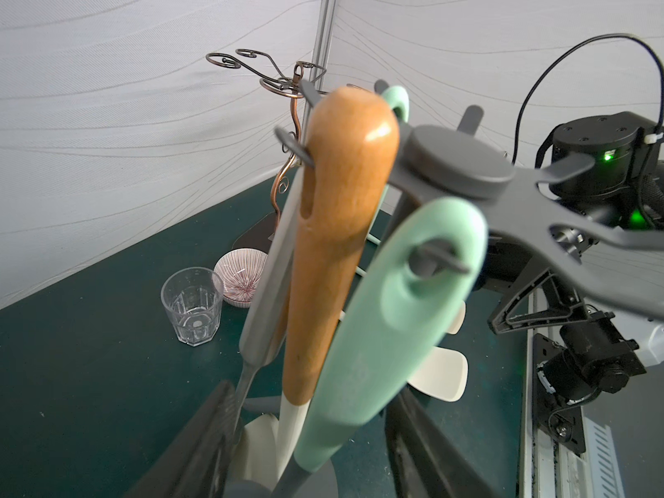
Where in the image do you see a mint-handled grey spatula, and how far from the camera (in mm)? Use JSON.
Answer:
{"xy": [390, 310], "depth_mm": 55}

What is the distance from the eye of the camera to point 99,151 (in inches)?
16.28

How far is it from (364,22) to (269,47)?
24.8cm

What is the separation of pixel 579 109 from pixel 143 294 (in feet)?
2.858

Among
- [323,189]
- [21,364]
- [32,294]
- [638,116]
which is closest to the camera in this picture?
[323,189]

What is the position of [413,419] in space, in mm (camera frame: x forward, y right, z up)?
(78, 22, -43)

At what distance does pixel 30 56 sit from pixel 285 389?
47.1cm

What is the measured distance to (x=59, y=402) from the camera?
32.7 cm

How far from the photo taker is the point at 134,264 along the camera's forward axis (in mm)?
489

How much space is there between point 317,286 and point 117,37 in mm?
505

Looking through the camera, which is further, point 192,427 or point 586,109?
point 586,109

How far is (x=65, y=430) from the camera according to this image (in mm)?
312

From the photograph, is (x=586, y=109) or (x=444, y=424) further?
(x=586, y=109)

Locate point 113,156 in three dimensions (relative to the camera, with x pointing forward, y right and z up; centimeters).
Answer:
(43.5, -36.6, 14.6)

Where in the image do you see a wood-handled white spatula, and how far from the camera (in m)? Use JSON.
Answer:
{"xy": [340, 241], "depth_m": 0.066}

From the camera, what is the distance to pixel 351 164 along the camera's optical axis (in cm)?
5.5

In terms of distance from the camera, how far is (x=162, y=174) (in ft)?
1.734

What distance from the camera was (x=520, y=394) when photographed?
50.7 centimetres

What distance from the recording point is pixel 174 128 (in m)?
0.506
